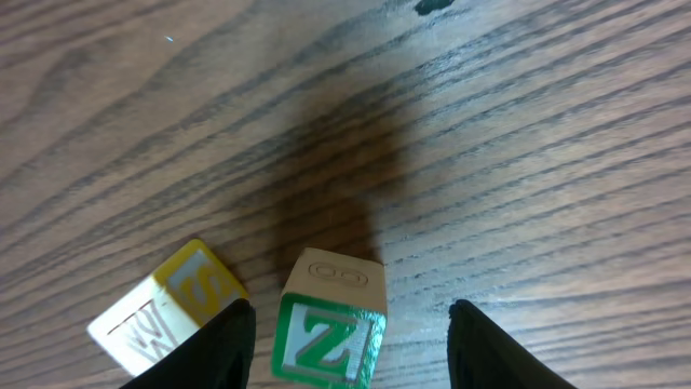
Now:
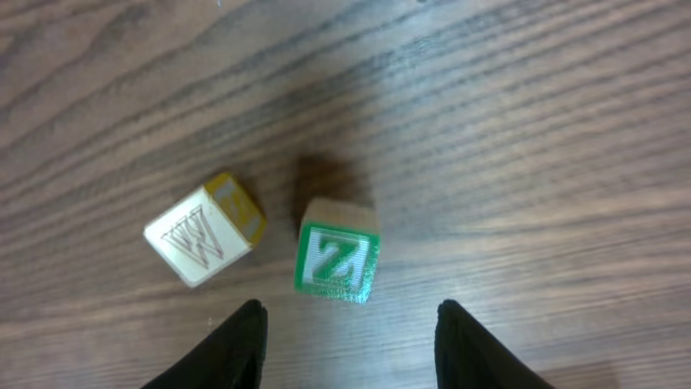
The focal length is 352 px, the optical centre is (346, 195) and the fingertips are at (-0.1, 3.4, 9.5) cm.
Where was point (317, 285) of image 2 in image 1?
[303, 372]
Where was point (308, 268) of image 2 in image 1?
[289, 352]
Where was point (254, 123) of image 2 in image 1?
[224, 179]
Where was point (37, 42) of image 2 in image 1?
out of view
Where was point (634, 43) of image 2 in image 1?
out of view
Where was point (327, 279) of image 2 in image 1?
[315, 366]
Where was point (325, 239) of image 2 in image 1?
[312, 316]
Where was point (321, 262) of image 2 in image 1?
[306, 343]
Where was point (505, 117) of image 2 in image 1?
[546, 155]
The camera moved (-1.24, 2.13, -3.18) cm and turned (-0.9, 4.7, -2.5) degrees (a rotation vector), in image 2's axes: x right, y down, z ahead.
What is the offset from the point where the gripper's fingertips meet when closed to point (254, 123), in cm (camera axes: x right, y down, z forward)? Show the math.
Same point in image 1: (224, 179)
Lens distortion: small
Corrected for the turn = (224, 179) rotated by (0.9, -4.7, 2.5) degrees = (191, 167)
Disparity in x = 191 - 254 = -63 px
Pixels from centre = 191 - 346 = -155 px
Depth = (focal length * move right - pixels from centre * move ahead) / disparity = (352 * (-1.24) - (-155) * (-3.18)) / (-63) = (-436.48 - 492.9) / (-63) = -929.38 / (-63) = 14.8 cm
Right of the camera = (x - centre x) * depth / focal length = (254 - 346) * 14.8 / 352 = -3.9 cm
Down from the camera = (y - centre y) * depth / focal length = (123 - 195) * 14.8 / 352 = -3.0 cm
Offset = (right, down, depth) - fingertips = (-3.9, -3.0, 14.8) - (-0.1, 3.4, 9.5) = (-3.8, -6.4, 5.3) cm
Is that point where the fingertips would close? no
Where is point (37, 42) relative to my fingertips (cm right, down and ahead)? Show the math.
Same point in image 1: out of view, so can't triangulate
Depth ≈ 14.1 cm
Right of the camera ≈ -12.6 cm
Down from the camera ≈ -6.2 cm
Offset = (right, down, depth) - fingertips = (-12.6, -6.2, 14.1) - (-0.1, 3.4, 9.5) = (-12.5, -9.6, 4.6) cm
Is that point where the fingertips would close? no
